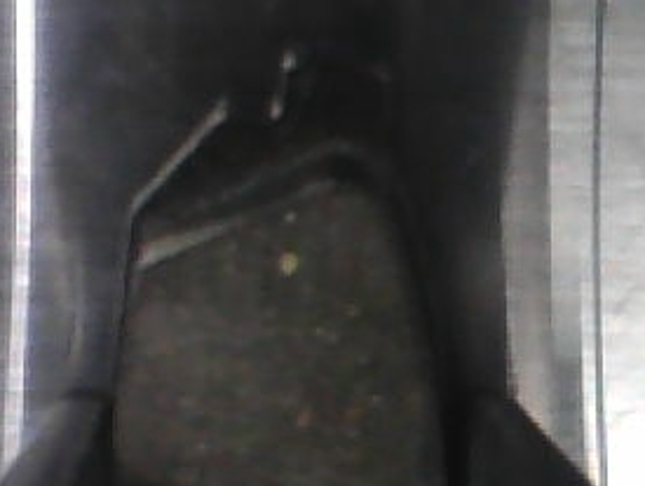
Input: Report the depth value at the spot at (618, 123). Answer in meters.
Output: 0.119 m.
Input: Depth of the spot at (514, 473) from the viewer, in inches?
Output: 4.2 in.
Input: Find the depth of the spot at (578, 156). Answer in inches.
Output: 4.8 in.
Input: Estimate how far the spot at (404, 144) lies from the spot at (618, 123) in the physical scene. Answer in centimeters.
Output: 2.2 cm.
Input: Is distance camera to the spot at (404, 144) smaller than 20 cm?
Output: Yes.
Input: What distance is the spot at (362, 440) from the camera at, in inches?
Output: 4.2 in.
